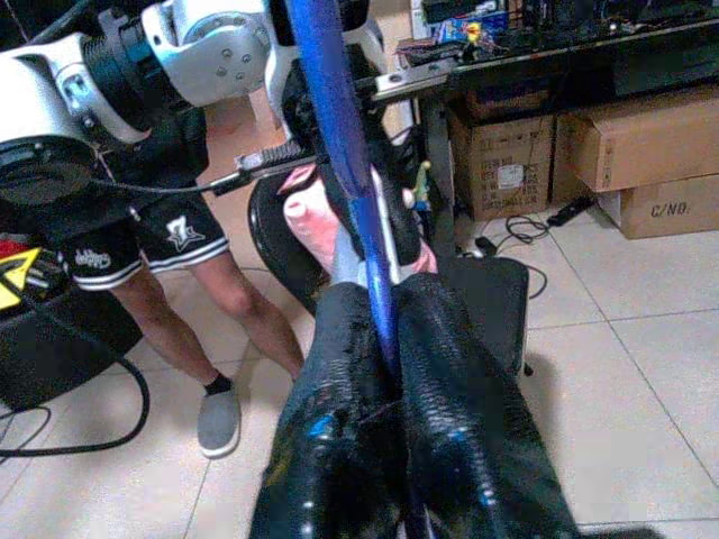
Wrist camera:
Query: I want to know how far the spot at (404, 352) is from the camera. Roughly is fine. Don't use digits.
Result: Seven centimetres.
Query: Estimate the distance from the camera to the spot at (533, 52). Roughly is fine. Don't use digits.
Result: One hundred seventeen centimetres.
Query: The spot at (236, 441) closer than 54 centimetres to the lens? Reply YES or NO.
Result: NO.
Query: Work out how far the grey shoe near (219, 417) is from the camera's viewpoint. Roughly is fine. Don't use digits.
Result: One hundred sixteen centimetres.
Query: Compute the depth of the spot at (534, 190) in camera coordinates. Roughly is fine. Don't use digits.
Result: One hundred seventy-one centimetres.
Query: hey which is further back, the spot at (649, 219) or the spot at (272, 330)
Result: The spot at (649, 219).
